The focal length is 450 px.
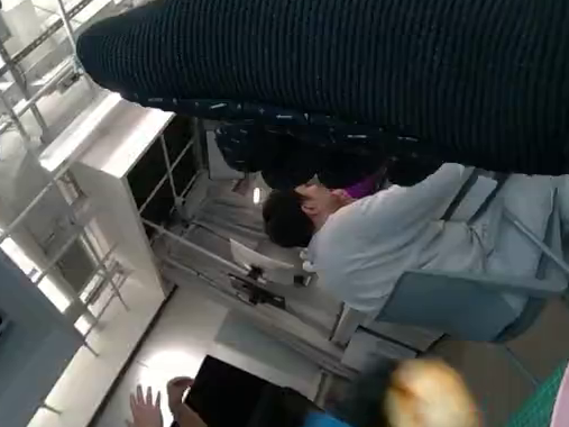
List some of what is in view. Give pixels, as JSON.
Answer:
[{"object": "lifted bread", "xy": [432, 416]}]

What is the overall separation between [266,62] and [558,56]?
0.044 m

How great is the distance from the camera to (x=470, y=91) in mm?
69

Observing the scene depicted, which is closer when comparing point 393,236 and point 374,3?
point 374,3

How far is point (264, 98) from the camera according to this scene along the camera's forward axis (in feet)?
0.270

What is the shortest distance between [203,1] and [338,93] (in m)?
0.030

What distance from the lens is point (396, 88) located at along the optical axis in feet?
0.240

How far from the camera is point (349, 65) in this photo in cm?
7.4

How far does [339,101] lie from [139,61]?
4.0 centimetres

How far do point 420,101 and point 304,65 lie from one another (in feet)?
0.066

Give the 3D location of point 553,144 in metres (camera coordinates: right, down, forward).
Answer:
(0.040, -0.010, 0.067)

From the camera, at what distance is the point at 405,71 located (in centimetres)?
7.2

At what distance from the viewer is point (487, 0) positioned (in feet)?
0.215

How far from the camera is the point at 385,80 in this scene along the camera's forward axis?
0.074 meters

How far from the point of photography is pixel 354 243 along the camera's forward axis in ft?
3.439

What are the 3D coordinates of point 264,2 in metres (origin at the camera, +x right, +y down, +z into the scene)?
(-0.003, -0.036, 0.078)
